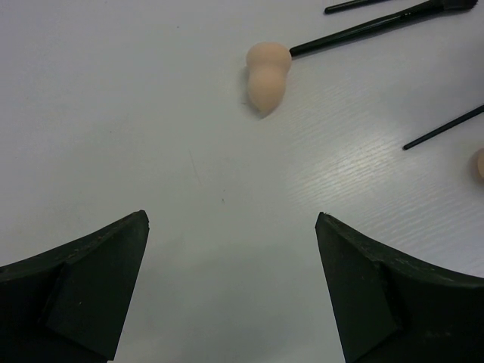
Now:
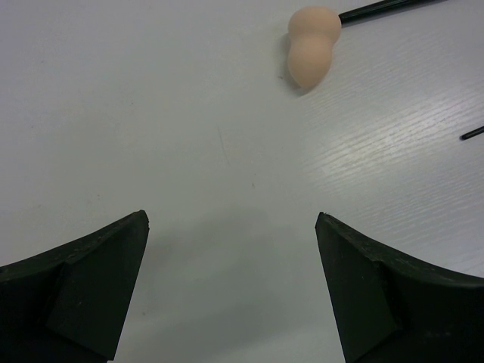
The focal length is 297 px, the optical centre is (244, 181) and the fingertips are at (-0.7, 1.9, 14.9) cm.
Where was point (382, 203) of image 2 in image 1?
[340, 211]
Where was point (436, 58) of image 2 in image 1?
[375, 82]
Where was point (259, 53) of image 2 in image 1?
[224, 83]
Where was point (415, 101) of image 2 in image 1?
[361, 119]
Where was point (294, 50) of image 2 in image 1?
[252, 79]
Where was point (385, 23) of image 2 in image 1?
[329, 54]
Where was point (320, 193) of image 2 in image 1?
[283, 205]
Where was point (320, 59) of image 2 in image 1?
[274, 86]
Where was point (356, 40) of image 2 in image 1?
[305, 70]
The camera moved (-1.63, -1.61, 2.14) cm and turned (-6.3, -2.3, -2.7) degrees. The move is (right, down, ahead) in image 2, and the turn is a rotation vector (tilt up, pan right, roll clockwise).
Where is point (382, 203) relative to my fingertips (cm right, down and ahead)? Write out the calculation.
In image 1: (340, 211)
Lens distortion: small
Without the rotation = (340, 211) rotated by (6.3, 2.3, 2.7) degrees = (352, 183)
Parallax in x = 352 - 382 = -30 px
Pixels from centre = 352 - 244 = 108 px
Depth = (focal length · move right - pixels from centre · move ahead) / parallax = (297 · (-1.63) - 108 · 2.14) / (-30) = (-484.11 - 231.12) / (-30) = -715.23 / (-30) = 23.8 cm
Right of the camera = (x - centre x) · depth / focal length = (382 - 244) · 23.8 / 297 = 11.1 cm
Down from the camera = (y - centre y) · depth / focal length = (203 - 181) · 23.8 / 297 = 1.8 cm
Offset = (right, down, depth) - fingertips = (11.1, 1.8, 23.8) - (-0.7, 1.9, 14.9) = (11.8, -0.1, 8.9) cm
Between the fingers? no
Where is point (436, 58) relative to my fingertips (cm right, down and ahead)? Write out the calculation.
In image 1: (375, 82)
Lens distortion: small
Without the rotation = (375, 82) rotated by (6.3, 2.3, 2.7) degrees = (401, 49)
Parallax in x = 401 - 436 = -35 px
Pixels from centre = 401 - 244 = 157 px
Depth = (focal length · move right - pixels from centre · move ahead) / parallax = (297 · (-1.63) - 157 · 2.14) / (-35) = (-484.11 - 335.98) / (-35) = -820.09 / (-35) = 23.4 cm
Right of the camera ≈ 15.3 cm
Down from the camera ≈ -9.8 cm
Offset = (right, down, depth) - fingertips = (15.3, -9.8, 23.4) - (-0.7, 1.9, 14.9) = (16.0, -11.7, 8.5) cm
Between the fingers? no
